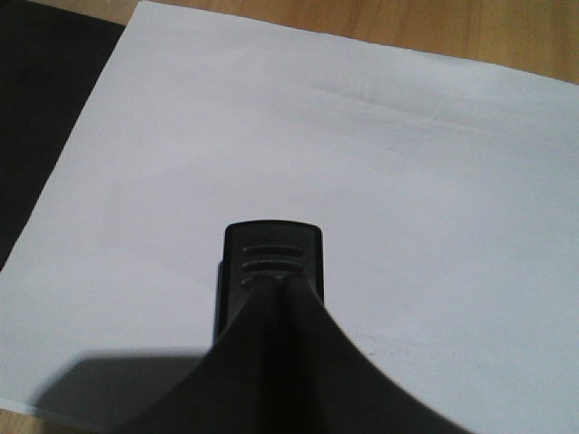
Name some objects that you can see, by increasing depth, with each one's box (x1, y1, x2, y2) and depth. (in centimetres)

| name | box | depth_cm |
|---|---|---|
| black plastic object | [215, 221, 323, 336] | 14.8 |
| white paper sheet | [0, 3, 579, 433] | 22.0 |
| black mat | [0, 0, 124, 268] | 24.2 |

